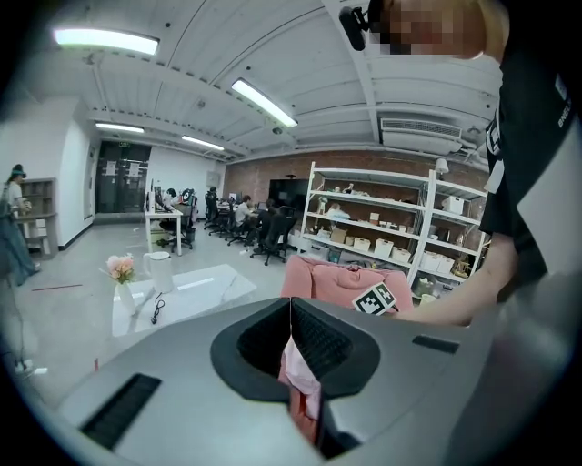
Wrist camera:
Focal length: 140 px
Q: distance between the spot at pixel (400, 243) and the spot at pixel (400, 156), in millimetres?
About 1818 mm apart.
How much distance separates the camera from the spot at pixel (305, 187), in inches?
Estimated at 120.5 in.
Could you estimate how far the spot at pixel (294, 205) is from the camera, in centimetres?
I'd estimate 329.3 cm.
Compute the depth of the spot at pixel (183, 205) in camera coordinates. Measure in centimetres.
245.3 cm, roughly.
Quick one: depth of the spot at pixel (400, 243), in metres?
Its depth is about 2.306 m.
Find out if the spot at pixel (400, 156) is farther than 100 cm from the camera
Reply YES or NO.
YES.
